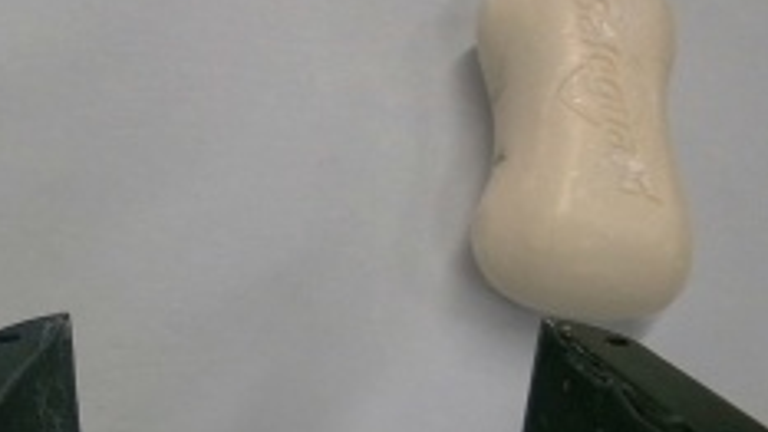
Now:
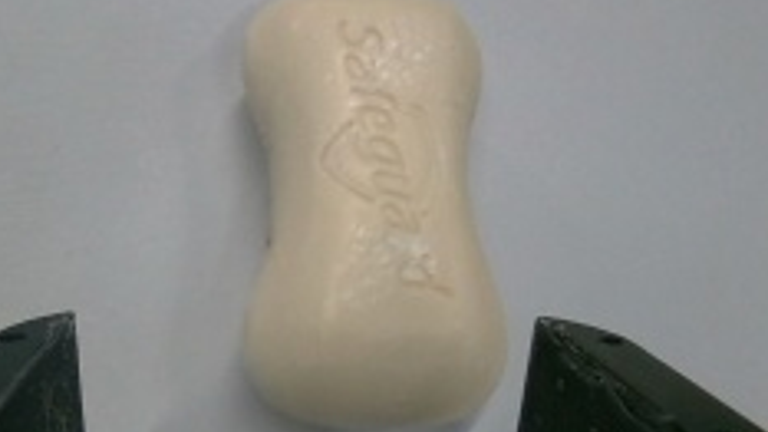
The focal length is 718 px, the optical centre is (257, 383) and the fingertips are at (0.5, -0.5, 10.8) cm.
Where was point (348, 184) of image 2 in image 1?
[579, 111]
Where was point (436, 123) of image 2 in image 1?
[649, 73]
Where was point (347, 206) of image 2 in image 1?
[578, 127]
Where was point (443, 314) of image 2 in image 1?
[653, 218]
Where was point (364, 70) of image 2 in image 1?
[593, 27]
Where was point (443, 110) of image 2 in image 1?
[654, 64]
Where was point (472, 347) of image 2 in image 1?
[673, 249]
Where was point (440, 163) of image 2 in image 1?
[651, 104]
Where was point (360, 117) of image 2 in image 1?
[589, 62]
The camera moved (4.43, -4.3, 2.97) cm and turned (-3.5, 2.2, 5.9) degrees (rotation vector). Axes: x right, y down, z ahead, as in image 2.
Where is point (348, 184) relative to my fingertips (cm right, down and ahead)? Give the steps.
In image 1: (579, 111)
Lens distortion: small
Without the rotation = (579, 111) rotated by (3.5, -2.2, -5.9) degrees = (523, 33)
Parallax in x = 523 - 348 = 175 px
Pixels from centre = 523 - 257 = 266 px
Depth = (focal length × move right - pixels from centre × move ahead) / parallax = (718 × 4.43 - 266 × 2.97) / 175 = (3180.74 - 790.02) / 175 = 2390.72 / 175 = 13.7 cm
Right of the camera = (x - centre x) × depth / focal length = (348 - 257) × 13.7 / 718 = 1.7 cm
Down from the camera = (y - centre y) × depth / focal length = (184 - 383) × 13.7 / 718 = -3.8 cm
Offset = (right, down, depth) - fingertips = (1.7, -3.8, 13.7) - (0.5, -0.5, 10.8) = (1.2, -3.3, 2.9) cm
Would the fingertips close on that exact spot? no
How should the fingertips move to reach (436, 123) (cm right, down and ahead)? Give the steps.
In image 1: (649, 73)
Lens distortion: small
Without the rotation = (649, 73) rotated by (3.5, -2.2, -5.9) degrees = (589, -12)
Parallax in x = 589 - 436 = 153 px
Pixels from centre = 589 - 257 = 332 px
Depth = (focal length × move right - pixels from centre × move ahead) / parallax = (718 × 4.43 - 332 × 2.97) / 153 = (3180.74 - 986.04) / 153 = 2194.7 / 153 = 14.3 cm
Right of the camera = (x - centre x) × depth / focal length = (436 - 257) × 14.3 / 718 = 3.6 cm
Down from the camera = (y - centre y) × depth / focal length = (123 - 383) × 14.3 / 718 = -5.2 cm
Offset = (right, down, depth) - fingertips = (3.6, -5.2, 14.3) - (0.5, -0.5, 10.8) = (3.1, -4.7, 3.5) cm
Would the fingertips close on that exact spot? no
